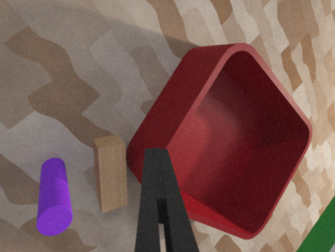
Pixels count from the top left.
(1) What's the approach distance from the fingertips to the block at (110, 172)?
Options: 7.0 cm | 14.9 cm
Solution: 7.0 cm
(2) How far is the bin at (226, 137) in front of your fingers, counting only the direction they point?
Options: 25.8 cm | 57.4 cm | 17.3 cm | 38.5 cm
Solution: 17.3 cm
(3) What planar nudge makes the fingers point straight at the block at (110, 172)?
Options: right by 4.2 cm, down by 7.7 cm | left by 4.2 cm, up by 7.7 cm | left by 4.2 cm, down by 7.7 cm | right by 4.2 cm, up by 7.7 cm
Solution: left by 4.2 cm, down by 7.7 cm
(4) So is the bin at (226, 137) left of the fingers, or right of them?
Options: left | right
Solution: right
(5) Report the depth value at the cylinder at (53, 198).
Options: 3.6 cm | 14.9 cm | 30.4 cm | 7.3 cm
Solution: 14.9 cm
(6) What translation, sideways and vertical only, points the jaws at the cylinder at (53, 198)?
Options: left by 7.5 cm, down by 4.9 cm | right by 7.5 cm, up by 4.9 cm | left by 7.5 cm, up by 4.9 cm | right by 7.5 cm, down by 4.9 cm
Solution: left by 7.5 cm, down by 4.9 cm
